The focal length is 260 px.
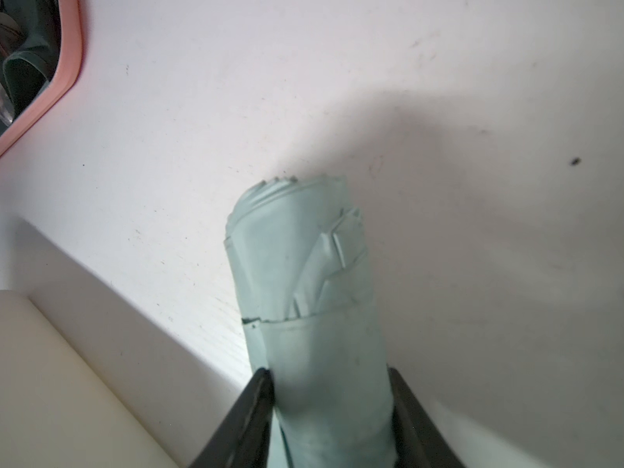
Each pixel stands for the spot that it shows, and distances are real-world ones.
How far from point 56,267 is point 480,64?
34.4 centimetres

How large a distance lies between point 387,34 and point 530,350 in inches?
4.53

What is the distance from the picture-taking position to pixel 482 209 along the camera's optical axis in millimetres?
86

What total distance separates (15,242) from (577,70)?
467 millimetres

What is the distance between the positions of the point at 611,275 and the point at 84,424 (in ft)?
0.907

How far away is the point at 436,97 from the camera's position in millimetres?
91

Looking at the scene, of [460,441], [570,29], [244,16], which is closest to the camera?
[570,29]

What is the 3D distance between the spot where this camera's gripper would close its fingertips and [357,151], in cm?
8.3

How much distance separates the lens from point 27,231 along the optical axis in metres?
0.286

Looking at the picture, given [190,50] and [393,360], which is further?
[190,50]

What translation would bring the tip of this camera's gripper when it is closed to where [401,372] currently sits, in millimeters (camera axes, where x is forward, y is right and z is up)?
(7, 30, -1)

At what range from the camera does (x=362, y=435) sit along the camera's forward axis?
2.72 inches

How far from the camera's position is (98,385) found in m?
0.210

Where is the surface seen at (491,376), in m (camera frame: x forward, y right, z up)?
(0.088, 0.062, -0.046)

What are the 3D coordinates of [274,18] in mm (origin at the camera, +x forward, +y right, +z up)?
(123, -17, 95)

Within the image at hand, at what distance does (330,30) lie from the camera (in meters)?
0.109

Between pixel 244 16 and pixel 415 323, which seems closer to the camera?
pixel 415 323

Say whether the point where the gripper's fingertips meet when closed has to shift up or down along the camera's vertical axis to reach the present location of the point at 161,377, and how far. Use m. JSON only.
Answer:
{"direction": "down", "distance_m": 0.039}

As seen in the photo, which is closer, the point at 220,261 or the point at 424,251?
the point at 424,251

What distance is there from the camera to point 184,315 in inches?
6.42

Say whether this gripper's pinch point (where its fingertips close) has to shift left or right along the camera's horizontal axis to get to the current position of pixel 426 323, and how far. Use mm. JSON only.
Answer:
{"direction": "right", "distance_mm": 38}

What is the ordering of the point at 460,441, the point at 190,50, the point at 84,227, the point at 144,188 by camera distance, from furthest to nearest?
the point at 84,227, the point at 144,188, the point at 190,50, the point at 460,441

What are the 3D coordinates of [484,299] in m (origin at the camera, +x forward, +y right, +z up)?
(0.087, 0.059, -0.021)

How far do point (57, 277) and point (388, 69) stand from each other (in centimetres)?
31.8

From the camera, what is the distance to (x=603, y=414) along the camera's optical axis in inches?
2.91

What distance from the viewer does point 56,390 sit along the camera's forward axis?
0.192m

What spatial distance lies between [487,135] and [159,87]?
183 millimetres
